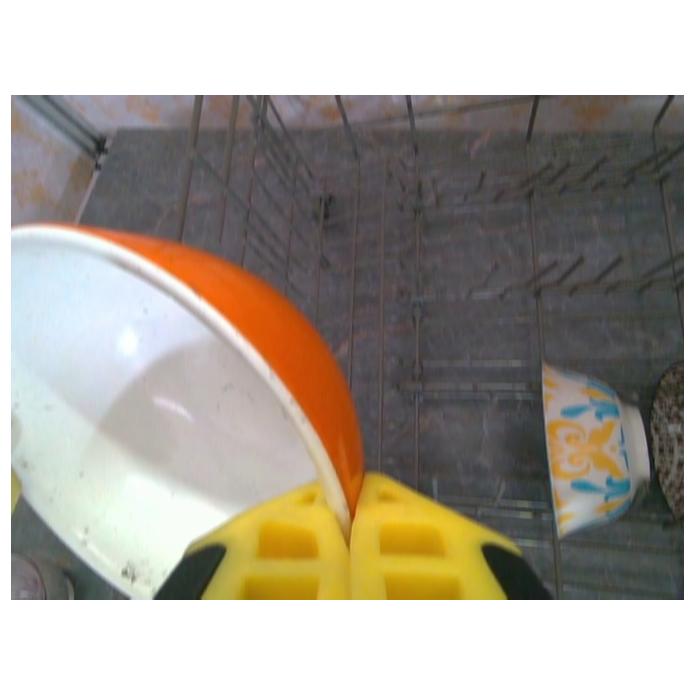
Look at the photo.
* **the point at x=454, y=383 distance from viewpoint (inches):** 15.6
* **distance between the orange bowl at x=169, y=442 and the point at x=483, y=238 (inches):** 15.1
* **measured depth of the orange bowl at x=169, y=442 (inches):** 5.6
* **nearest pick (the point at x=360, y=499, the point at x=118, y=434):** point at x=360, y=499
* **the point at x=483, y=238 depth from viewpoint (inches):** 17.0
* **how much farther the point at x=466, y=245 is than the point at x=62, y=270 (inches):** 13.4
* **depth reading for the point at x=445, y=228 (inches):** 17.6
